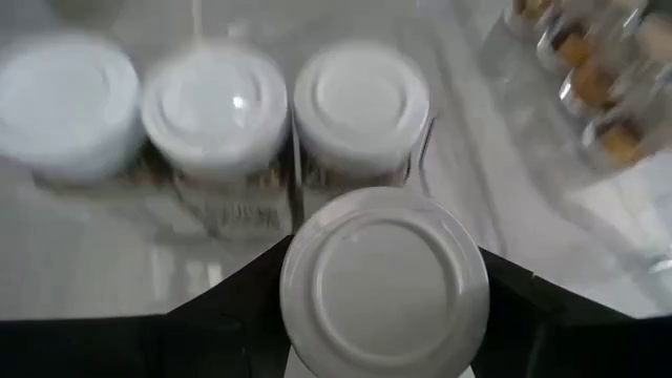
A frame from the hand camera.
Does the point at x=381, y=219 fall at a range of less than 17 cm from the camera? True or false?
True.
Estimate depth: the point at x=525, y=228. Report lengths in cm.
The depth is 22.2 cm.
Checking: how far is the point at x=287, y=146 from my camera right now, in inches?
Roughly 4.5 in from the viewpoint.
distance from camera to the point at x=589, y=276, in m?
Maybe 0.215 m.
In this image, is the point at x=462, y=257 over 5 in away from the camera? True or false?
False.
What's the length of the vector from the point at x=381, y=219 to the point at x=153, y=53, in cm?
Close to 24.1 cm.
